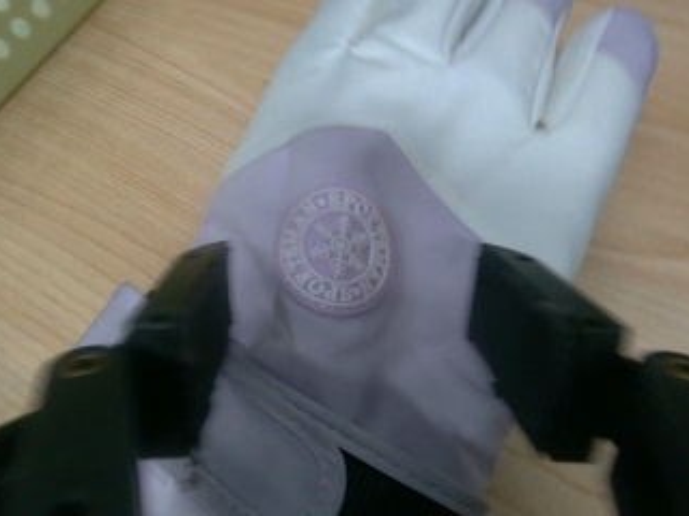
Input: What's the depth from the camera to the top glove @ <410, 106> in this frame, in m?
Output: ~0.124 m
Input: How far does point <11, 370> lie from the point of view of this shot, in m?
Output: ~0.174 m
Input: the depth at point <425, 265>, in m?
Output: ~0.095 m
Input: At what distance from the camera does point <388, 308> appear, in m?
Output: ~0.092 m
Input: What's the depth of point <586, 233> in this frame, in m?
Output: ~0.108 m
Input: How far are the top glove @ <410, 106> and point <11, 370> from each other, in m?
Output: ~0.179 m
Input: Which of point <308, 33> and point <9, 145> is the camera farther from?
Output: point <9, 145>
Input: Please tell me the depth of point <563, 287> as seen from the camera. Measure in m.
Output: ~0.079 m
